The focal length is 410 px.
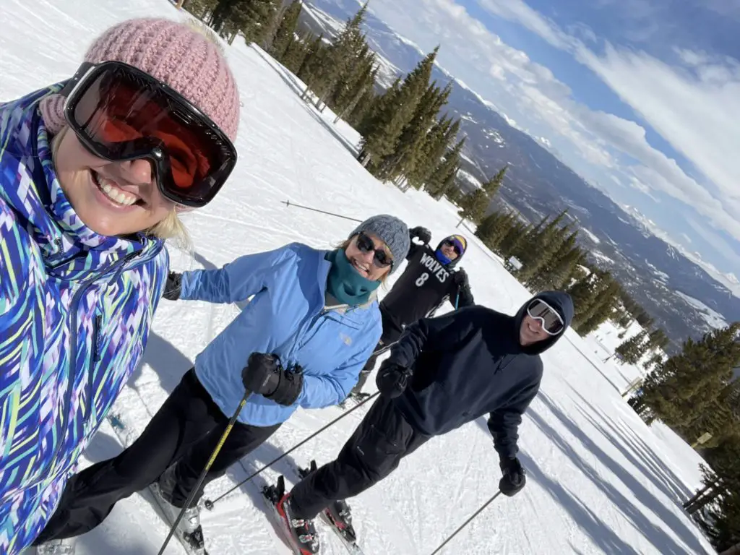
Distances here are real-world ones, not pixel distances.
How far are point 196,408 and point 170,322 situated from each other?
225 cm

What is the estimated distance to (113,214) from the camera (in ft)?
3.58

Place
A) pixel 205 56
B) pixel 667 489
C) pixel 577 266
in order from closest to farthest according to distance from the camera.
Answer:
pixel 205 56 < pixel 667 489 < pixel 577 266

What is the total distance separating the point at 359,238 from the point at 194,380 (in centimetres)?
130

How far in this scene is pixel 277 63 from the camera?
40500mm

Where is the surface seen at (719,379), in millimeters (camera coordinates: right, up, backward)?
(23055, -6700, -27328)

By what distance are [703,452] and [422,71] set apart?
40821 mm

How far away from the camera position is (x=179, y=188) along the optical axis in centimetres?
133

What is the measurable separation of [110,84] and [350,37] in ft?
150

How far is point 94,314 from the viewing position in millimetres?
1247

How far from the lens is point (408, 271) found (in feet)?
17.6

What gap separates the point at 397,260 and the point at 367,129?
112 feet

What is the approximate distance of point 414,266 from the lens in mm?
5348

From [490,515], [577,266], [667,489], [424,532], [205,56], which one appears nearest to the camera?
[205,56]

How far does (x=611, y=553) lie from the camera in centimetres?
665

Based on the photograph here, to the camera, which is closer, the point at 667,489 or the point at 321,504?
the point at 321,504

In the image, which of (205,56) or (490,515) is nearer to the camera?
(205,56)

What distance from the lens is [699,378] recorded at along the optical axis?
89.6 feet

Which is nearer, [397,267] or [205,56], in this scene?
[205,56]

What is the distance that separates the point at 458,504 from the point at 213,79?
5.37m

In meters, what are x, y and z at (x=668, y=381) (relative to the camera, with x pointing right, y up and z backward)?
(20.77, -7.28, -28.86)

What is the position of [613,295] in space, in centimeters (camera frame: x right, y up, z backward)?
(3460, -262, -5894)

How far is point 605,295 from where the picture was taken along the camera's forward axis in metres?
57.0
